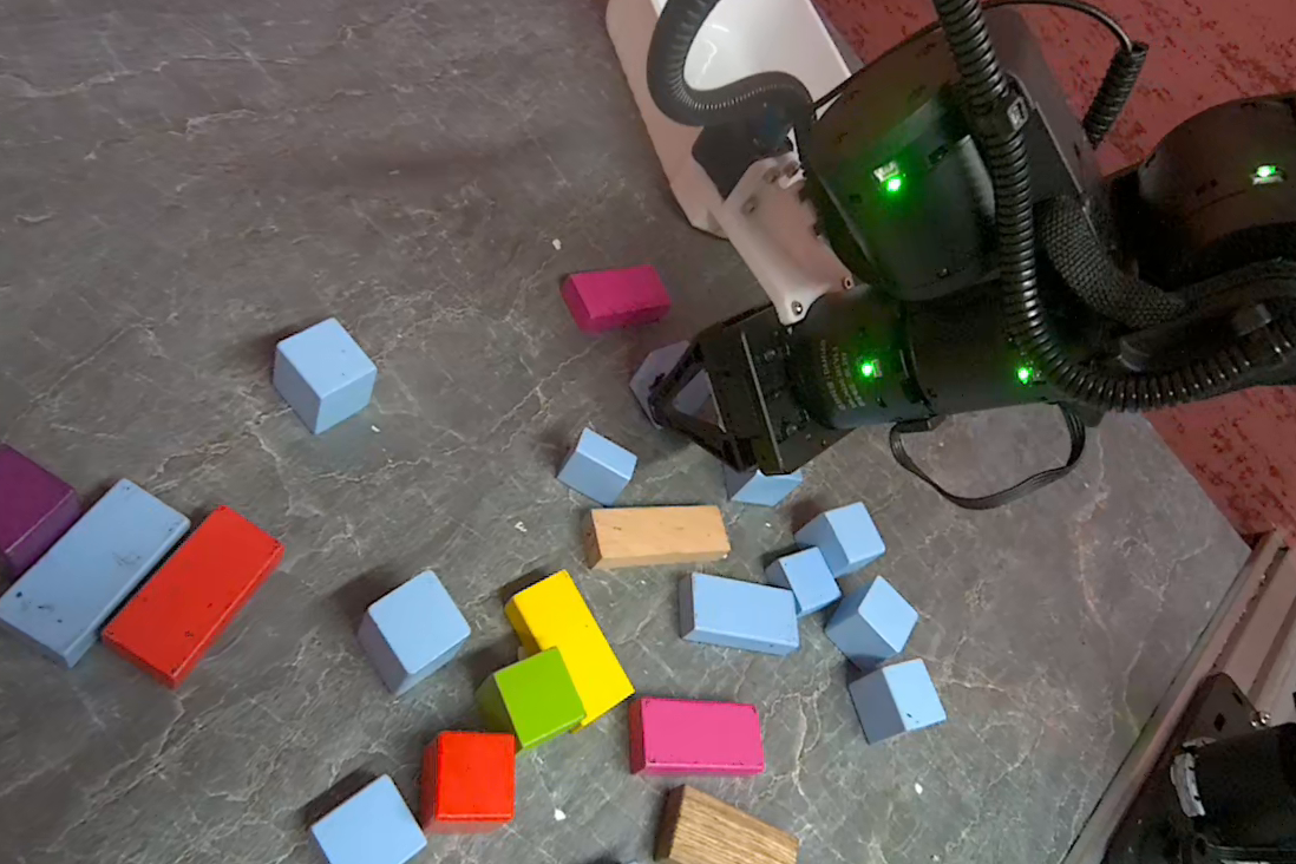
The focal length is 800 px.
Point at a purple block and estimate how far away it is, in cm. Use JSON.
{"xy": [11, 505], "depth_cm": 26.9}
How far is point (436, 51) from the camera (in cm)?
51.1
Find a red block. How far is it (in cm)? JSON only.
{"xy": [207, 580], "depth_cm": 29.8}
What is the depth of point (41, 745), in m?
0.267
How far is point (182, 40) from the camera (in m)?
0.428
